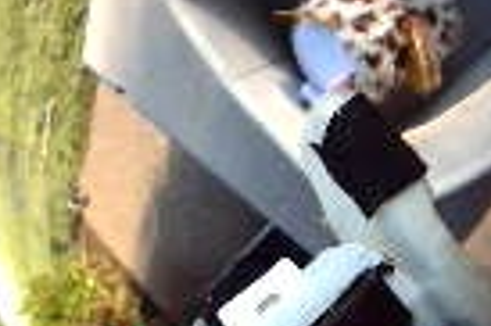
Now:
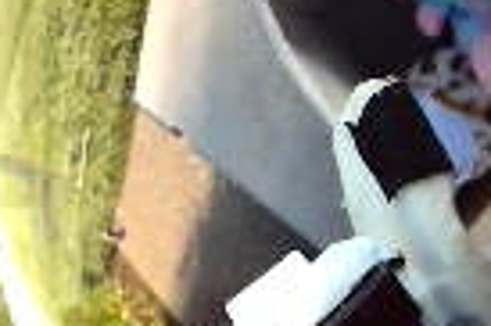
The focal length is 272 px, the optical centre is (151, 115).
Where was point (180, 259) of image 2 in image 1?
[142, 225]
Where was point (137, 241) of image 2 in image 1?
[101, 208]
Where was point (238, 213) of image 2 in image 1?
[194, 181]
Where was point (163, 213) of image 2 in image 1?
[123, 180]
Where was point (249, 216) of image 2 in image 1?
[204, 186]
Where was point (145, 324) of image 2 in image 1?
[110, 290]
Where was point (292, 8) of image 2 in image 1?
out of view
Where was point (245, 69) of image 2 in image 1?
[177, 31]
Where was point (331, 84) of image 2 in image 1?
[215, 31]
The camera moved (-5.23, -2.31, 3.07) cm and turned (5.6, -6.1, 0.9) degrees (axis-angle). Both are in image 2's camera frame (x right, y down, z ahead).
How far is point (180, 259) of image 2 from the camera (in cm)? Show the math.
Match in image 1: (142, 225)
Lens distortion: too large to triangulate
Depth ≈ 140.5 cm
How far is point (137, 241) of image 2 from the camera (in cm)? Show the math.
Match in image 1: (101, 208)
Lens distortion: too large to triangulate
Depth ≈ 172.9 cm
